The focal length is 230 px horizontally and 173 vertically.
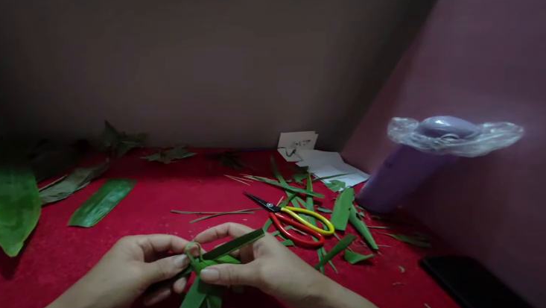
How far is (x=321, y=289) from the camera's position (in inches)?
8.23

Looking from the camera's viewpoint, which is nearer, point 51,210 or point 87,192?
point 51,210

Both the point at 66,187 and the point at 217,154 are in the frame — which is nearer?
the point at 66,187

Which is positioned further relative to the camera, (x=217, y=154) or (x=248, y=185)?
(x=217, y=154)

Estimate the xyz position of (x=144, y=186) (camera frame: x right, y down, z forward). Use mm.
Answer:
(-243, 83, 399)

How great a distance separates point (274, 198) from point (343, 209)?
0.116m

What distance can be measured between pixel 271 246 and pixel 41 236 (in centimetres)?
32.2

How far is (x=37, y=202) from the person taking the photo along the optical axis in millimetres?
290

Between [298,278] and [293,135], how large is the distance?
1.640 ft

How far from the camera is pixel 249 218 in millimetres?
388

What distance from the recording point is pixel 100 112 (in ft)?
1.502

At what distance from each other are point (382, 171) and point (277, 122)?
0.943 feet

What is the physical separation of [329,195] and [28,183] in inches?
22.37

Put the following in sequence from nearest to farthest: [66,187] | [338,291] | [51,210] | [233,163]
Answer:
[338,291] → [51,210] → [66,187] → [233,163]

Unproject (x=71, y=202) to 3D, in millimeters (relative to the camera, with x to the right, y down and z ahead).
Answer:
(-339, 109, 322)

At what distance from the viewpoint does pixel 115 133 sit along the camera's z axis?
1.590ft

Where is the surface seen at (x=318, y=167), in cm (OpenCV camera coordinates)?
(9.8, 4.3, 58.0)

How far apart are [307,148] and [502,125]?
35.8 cm

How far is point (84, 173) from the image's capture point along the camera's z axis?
0.375 metres

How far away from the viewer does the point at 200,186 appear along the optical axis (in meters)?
0.439

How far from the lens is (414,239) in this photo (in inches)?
17.41

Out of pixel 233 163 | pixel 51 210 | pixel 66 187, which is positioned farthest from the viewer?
pixel 233 163

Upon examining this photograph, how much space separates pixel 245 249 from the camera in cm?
24.4
